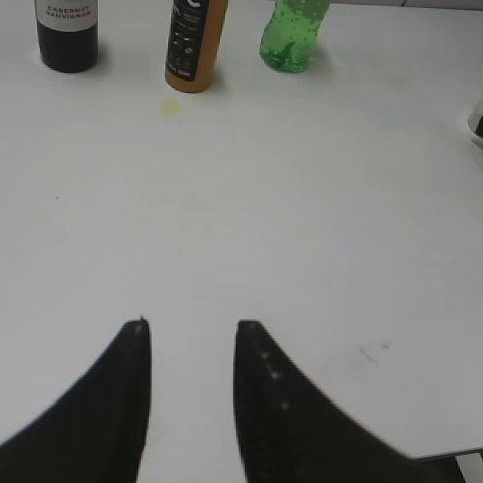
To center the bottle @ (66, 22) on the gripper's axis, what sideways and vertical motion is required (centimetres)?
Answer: left: 11.8 centimetres, up: 8.9 centimetres
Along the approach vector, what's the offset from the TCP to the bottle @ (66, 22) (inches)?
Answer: roughly 16.2 inches
